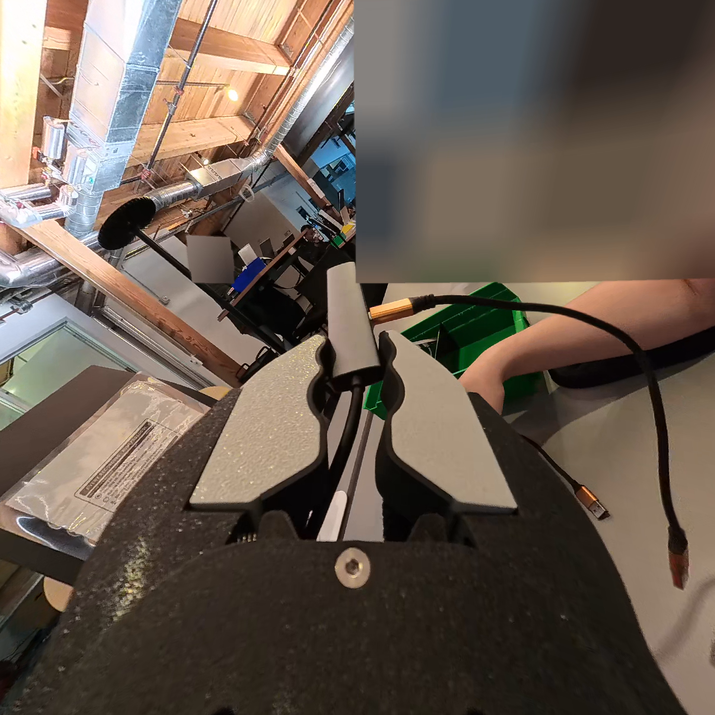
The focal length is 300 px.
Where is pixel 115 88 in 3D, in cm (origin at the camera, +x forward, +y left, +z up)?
(201.6, 162.5, 180.8)

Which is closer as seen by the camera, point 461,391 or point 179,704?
point 179,704

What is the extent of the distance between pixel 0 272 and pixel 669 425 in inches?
147.19

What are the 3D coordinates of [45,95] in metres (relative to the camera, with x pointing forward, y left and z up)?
(2.500, 2.602, 2.180)

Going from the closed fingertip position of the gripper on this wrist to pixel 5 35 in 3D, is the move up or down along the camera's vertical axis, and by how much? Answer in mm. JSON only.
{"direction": "up", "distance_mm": 1708}

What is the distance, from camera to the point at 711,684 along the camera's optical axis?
204mm

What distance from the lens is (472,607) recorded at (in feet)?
0.15

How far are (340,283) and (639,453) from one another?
1.226ft

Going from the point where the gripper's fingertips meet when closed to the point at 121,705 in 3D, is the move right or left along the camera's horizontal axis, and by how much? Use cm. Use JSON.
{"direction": "left", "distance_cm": 2.8}

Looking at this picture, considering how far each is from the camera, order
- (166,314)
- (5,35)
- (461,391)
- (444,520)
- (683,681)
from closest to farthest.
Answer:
(444,520)
(461,391)
(683,681)
(5,35)
(166,314)

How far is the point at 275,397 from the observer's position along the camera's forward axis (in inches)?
3.55

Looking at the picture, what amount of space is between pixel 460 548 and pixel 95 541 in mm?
505

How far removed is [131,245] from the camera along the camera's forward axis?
4.70 metres

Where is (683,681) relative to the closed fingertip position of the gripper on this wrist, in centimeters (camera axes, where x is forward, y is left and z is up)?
(6.8, -23.1, -23.7)

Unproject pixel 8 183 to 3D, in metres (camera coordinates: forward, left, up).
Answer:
(2.233, 2.596, 1.293)

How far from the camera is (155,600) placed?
4.5 cm

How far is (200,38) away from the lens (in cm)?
260.5

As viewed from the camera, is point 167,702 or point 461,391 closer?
point 167,702

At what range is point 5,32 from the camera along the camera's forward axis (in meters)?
1.59

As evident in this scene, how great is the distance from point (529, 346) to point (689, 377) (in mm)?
169

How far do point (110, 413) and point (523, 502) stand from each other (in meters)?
0.57

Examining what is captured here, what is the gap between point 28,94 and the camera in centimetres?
189.7

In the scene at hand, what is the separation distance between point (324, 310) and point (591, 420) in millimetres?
2836

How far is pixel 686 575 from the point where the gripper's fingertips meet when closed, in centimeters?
32.6

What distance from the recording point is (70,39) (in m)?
2.06

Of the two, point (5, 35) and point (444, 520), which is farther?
point (5, 35)

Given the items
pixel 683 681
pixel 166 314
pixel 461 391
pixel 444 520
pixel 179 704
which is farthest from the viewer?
pixel 166 314
